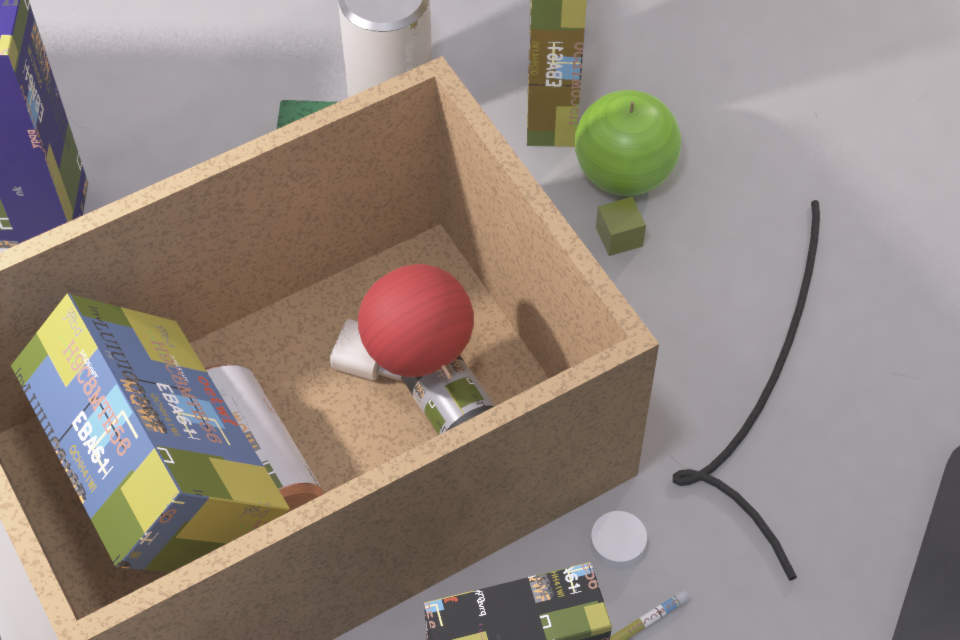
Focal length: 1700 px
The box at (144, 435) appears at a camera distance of 98.0 cm.
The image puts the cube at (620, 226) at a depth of 123.1 cm.
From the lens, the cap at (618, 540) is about 111.5 cm away.
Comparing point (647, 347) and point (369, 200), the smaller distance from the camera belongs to point (647, 347).
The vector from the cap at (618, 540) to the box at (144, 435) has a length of 32.3 cm.
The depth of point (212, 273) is 115.8 cm.
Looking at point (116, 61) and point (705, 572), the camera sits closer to point (705, 572).
